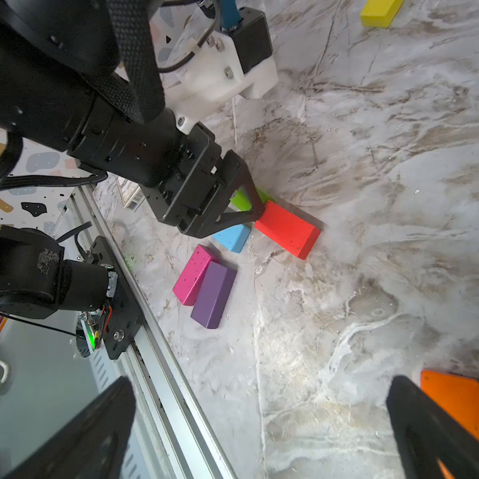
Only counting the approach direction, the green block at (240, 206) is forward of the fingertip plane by 0.190 metres.
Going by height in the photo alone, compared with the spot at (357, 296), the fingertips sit lower.
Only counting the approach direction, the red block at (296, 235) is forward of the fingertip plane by 0.152 metres.
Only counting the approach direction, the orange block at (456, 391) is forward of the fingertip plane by 0.040 metres.
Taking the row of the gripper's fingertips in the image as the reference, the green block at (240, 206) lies above it.
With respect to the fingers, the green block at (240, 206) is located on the left.
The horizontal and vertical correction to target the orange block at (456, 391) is 0.111 metres to the right and 0.056 metres down.
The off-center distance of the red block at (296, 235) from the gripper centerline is 0.028 metres to the right.
